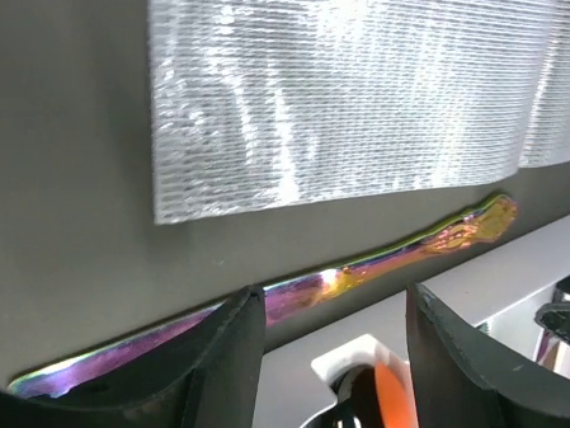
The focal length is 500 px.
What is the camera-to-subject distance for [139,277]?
15.9 cm

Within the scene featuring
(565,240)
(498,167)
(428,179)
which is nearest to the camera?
(428,179)

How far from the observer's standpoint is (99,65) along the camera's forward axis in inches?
5.11

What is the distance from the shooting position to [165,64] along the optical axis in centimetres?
13.7

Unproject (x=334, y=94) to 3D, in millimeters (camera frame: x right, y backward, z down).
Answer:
(17, -166, -40)

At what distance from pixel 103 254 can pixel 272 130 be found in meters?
0.06

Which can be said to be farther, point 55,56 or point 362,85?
point 362,85

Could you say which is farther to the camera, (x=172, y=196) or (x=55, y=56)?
(x=172, y=196)

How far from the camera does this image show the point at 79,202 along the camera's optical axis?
0.462 feet

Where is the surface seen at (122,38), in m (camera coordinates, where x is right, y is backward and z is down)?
(-0.041, -0.130, -0.044)

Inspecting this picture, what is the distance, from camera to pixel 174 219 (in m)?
0.16

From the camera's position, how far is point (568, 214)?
277mm

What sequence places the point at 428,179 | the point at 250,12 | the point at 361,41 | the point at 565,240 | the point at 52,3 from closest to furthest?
the point at 52,3, the point at 250,12, the point at 361,41, the point at 428,179, the point at 565,240

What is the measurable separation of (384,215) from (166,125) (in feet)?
0.32

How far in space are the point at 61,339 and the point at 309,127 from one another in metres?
0.10

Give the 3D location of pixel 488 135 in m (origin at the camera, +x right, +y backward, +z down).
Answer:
(0.089, -0.212, -0.035)

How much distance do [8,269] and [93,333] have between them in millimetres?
33

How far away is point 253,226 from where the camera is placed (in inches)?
6.76

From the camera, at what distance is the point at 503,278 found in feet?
0.77

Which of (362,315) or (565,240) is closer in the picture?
(362,315)

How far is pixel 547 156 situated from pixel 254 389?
0.639 feet

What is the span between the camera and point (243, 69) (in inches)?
5.82

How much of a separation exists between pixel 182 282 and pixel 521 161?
0.17 metres
